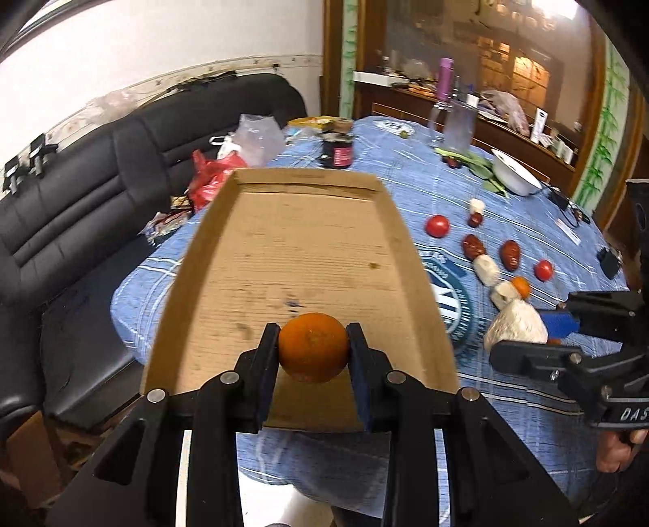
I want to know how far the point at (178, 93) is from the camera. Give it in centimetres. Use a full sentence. Seen from the camera, the point at (178, 93) lies at a depth of 83.4 centimetres.
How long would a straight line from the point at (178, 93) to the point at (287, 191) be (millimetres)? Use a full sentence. As the crow flies, the point at (178, 93) to the point at (287, 191) is 1037 millimetres.
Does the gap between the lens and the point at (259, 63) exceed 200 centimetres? No.
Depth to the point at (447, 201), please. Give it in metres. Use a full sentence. From the viewpoint of this photo, the point at (447, 201) is 0.362 metres away.
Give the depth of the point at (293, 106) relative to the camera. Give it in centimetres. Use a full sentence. Relative to the camera, the point at (293, 106) sits at a depth of 120.2 centimetres.
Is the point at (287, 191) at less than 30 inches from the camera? Yes.
